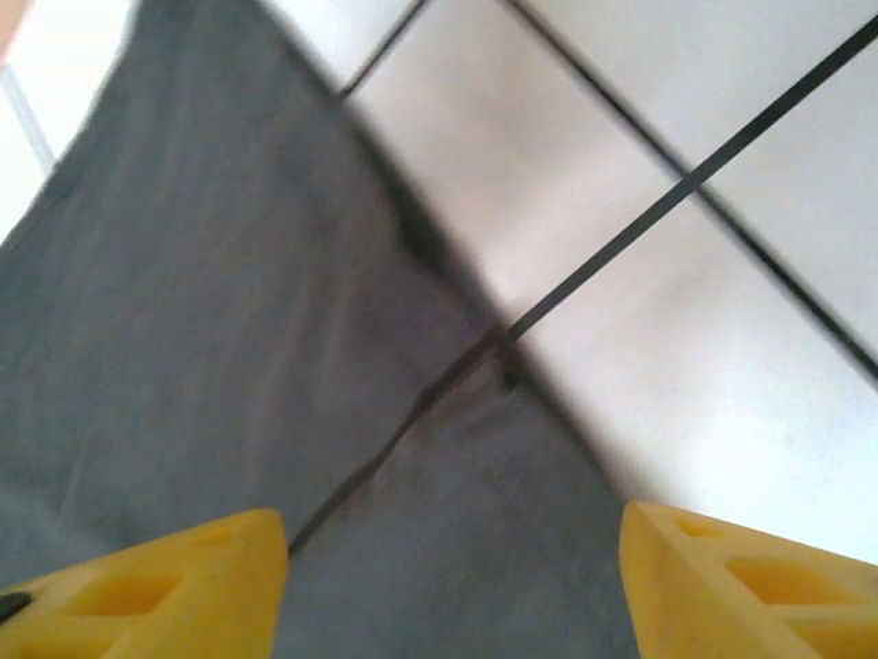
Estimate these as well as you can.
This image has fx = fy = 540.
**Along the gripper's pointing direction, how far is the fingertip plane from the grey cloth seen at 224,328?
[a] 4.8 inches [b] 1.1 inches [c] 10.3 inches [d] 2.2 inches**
[a]

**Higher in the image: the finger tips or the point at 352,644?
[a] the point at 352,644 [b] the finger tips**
[b]

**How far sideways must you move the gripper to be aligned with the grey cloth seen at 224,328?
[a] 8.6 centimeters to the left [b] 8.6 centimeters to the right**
[a]

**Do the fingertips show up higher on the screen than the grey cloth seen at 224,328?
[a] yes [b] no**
[b]

